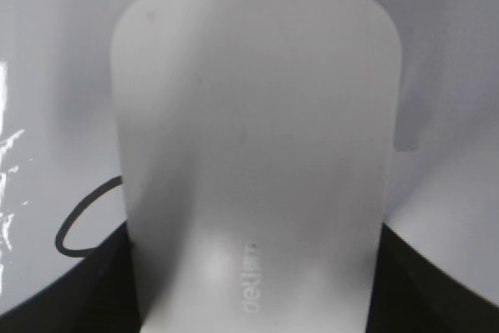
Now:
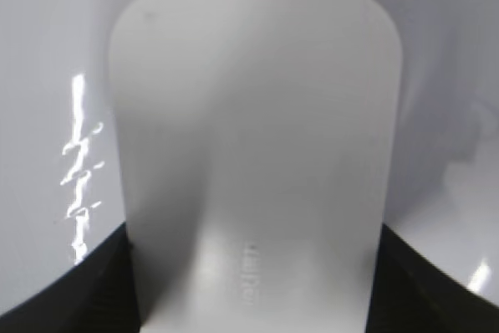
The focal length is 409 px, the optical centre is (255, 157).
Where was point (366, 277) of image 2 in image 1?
on the gripper
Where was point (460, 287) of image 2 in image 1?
on the gripper
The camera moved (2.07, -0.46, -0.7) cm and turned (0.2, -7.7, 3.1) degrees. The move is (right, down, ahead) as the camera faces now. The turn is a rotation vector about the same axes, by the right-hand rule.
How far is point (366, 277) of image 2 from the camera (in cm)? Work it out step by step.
In image 1: it moves with the camera, so can't triangulate
Depth by eye ≈ 10.1 cm
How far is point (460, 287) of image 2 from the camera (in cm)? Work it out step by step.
In image 1: it moves with the camera, so can't triangulate
Depth by eye ≈ 8.2 cm
